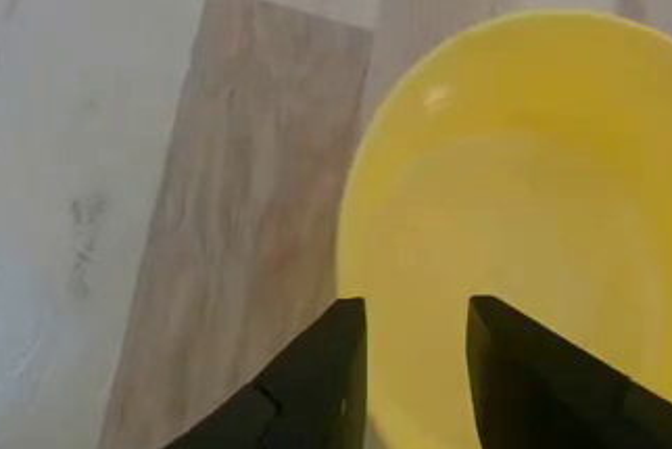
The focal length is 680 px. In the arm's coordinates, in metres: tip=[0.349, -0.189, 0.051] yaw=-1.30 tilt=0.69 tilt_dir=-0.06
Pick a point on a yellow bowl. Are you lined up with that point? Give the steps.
Yellow bowl: at (577, 184)
Going straight down, the gripper lands at: (340, 362)
Error right in the picture ≈ 0.067 m
Error up in the picture ≈ 0.051 m
Picture right, in the arm's axes = (cos(yaw), sin(yaw)) = (cos(-1.30), sin(-1.30)) = (0.267, -0.964)
Picture up, in the arm's axes = (-sin(yaw), cos(yaw)) = (0.964, 0.267)
Move = error right × picture right + error up × picture up = 0.067 × (0.267, -0.964) + 0.051 × (0.964, 0.267) = (0.067, -0.051) m
New position = tip + move = (0.349, -0.189) + (0.067, -0.051) = (0.416, -0.240) m
Distance to move = √(0.067² + (-0.051)²) = 0.084 m
Lined up (within 0.02 m)? 0.084 ≥ 0.02, so no
